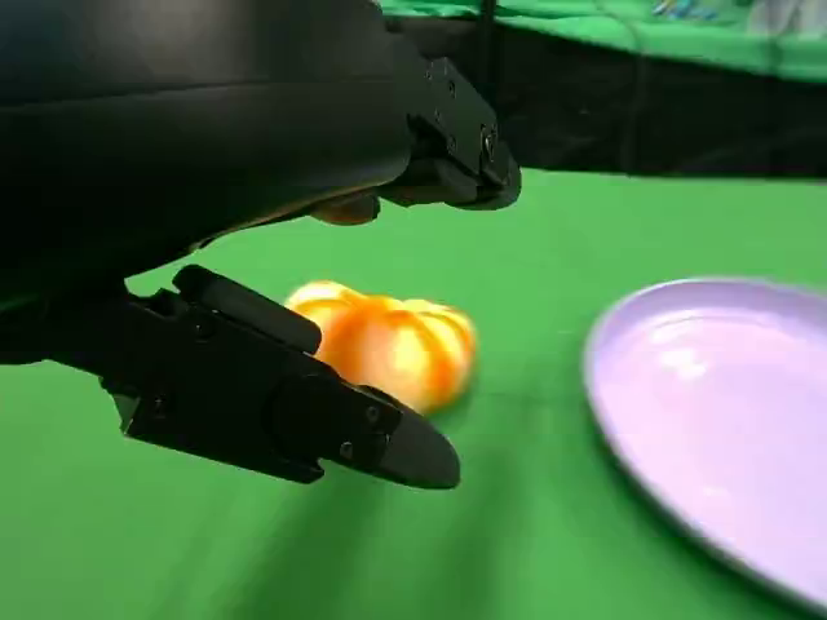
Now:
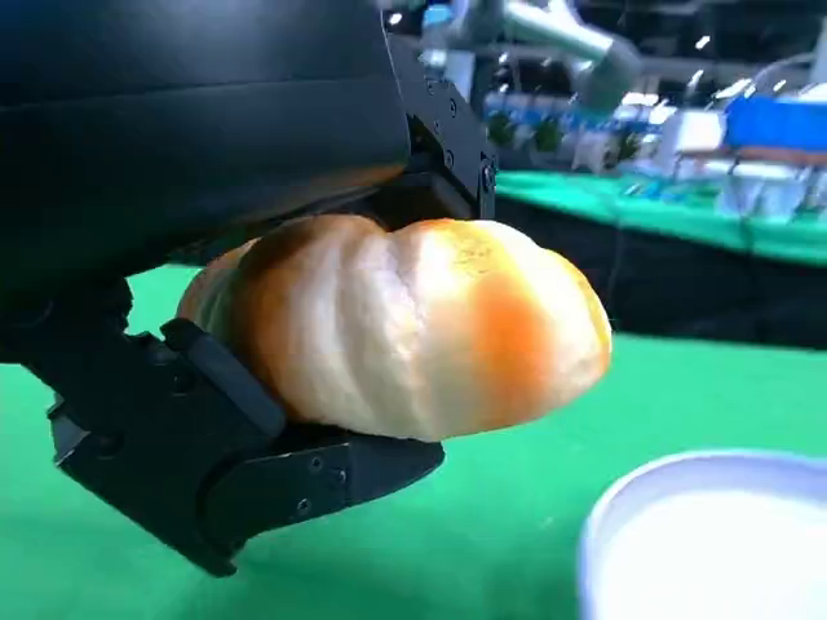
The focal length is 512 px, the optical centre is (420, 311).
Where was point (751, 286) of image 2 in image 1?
[771, 111]
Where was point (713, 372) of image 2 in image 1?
[708, 209]
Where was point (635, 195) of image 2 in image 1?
[663, 14]
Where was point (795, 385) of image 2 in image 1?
[778, 217]
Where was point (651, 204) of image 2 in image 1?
[678, 27]
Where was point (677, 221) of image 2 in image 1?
[703, 45]
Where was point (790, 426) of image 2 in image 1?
[760, 254]
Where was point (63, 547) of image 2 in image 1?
hidden
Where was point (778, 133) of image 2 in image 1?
out of view
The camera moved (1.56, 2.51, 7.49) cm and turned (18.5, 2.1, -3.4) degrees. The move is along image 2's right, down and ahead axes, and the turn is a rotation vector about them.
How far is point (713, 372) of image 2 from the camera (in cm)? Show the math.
Same point in image 1: (708, 209)
Lens distortion: small
Without the rotation = (708, 209) rotated by (-18.5, -2.1, 3.4) degrees = (683, 393)
Shift in x = 683 - 713 = -30 px
Pixels from centre = 683 - 420 = 263 px
Depth = (focal length * move right - pixels from centre * move ahead) / shift = (512 * 1.56 - 263 * 7.49) / (-30) = (798.72 - 1969.87) / (-30) = -1171.15 / (-30) = 39.0 cm
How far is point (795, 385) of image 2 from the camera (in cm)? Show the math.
Same point in image 1: (778, 217)
Lens distortion: small
Without the rotation = (778, 217) rotated by (-18.5, -2.1, 3.4) degrees = (751, 404)
Shift in x = 751 - 795 = -44 px
Pixels from centre = 751 - 420 = 331 px
Depth = (focal length * move right - pixels from centre * move ahead) / shift = (512 * 1.56 - 331 * 7.49) / (-44) = (798.72 - 2479.19) / (-44) = -1680.47 / (-44) = 38.2 cm
